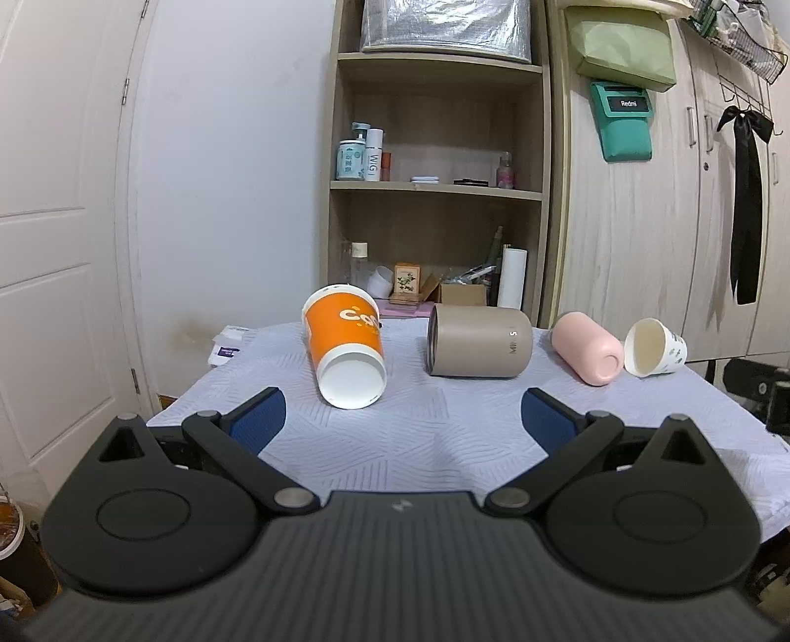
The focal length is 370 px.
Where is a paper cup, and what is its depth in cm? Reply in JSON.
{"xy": [346, 356], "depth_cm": 30.1}
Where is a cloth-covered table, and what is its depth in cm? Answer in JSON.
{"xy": [445, 435], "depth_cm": 28.0}
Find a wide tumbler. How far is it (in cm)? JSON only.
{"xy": [479, 341], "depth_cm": 35.7}
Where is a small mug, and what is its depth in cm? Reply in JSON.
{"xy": [585, 353], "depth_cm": 36.4}
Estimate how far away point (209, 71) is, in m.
0.987
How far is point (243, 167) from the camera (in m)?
1.087
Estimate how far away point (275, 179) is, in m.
1.097
